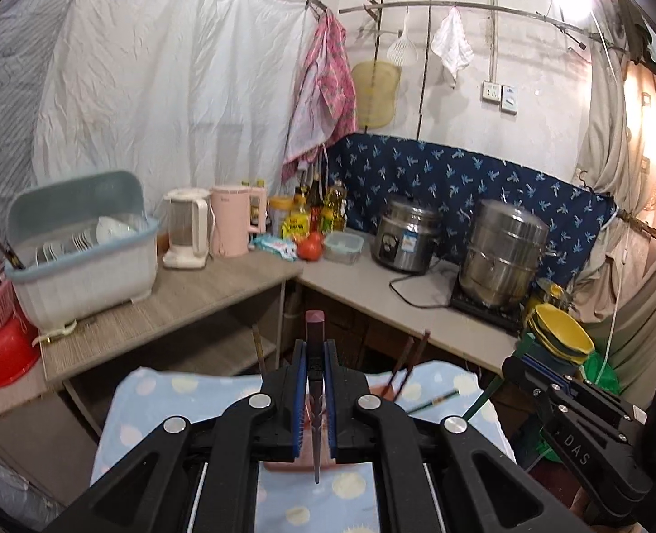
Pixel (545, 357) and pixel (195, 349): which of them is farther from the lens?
Pixel (195, 349), by depth.
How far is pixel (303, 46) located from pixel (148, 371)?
About 139.3cm apart.
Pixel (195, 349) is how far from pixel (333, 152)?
It comes to 116.5cm.
